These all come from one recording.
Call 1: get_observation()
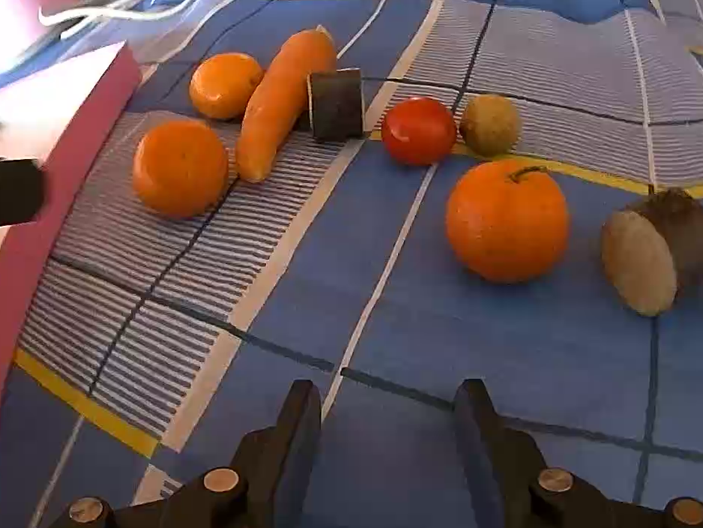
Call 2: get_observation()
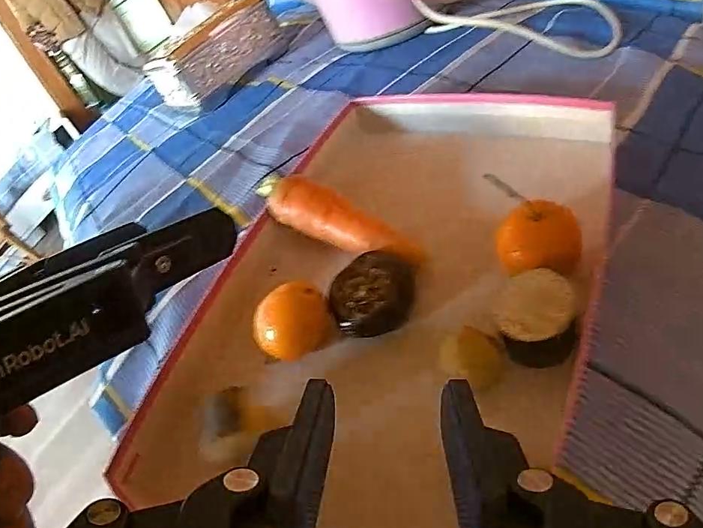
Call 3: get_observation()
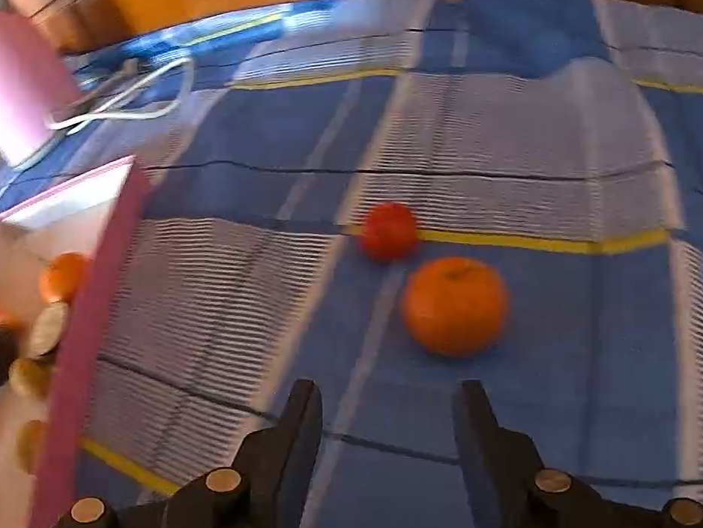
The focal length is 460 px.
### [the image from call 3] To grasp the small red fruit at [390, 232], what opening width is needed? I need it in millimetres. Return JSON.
{"result_mm": 30}

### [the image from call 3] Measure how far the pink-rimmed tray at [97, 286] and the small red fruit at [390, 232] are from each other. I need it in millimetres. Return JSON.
{"result_mm": 175}

